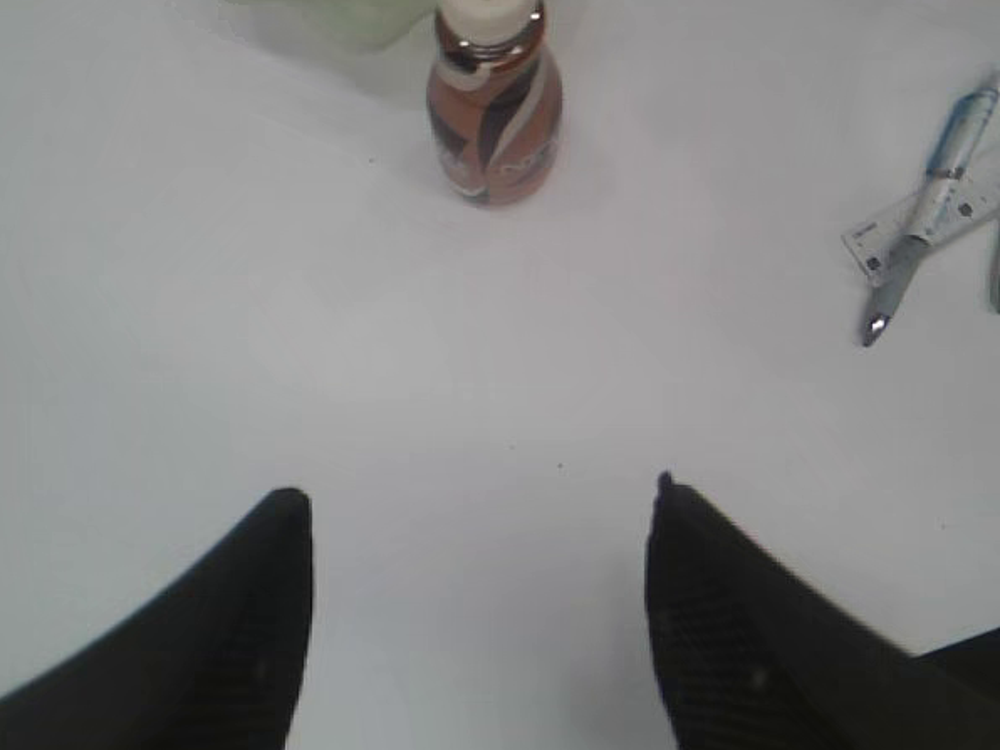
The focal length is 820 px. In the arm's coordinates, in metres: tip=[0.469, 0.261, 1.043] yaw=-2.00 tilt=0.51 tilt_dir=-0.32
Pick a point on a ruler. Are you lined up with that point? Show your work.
Ruler: at (975, 200)
Spot straight below the gripper: (507, 477)
Offset right in the picture ≈ 0.218 m
Offset up in the picture ≈ 0.131 m
Picture right, in the arm's axes = (cos(yaw), sin(yaw)) = (cos(-2.00), sin(-2.00)) = (-0.416, -0.909)
Picture up, in the arm's axes = (-sin(yaw), cos(yaw)) = (0.909, -0.416)
Move = offset right · picture right + offset up · picture up = 0.218 · (-0.416, -0.909) + 0.131 · (0.909, -0.416) = (0.028, -0.253) m
New position = tip + move = (0.469, 0.261) + (0.028, -0.253) = (0.497, 0.008) m
Length of the move = √(0.028² + (-0.253)²) = 0.255 m
Lined up (within 0.02 m)? 0.255 ≥ 0.02, so no
